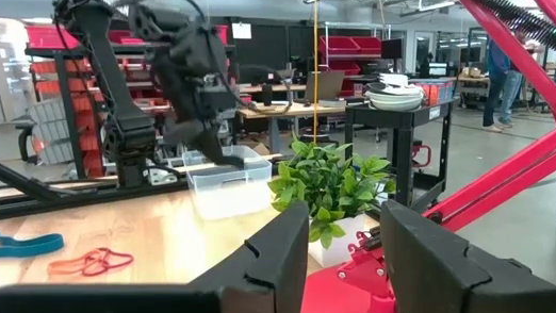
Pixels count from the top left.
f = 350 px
Fingertips: closer than 60 centimeters to the potted plant?
[a] Yes [b] No
Answer: [a]
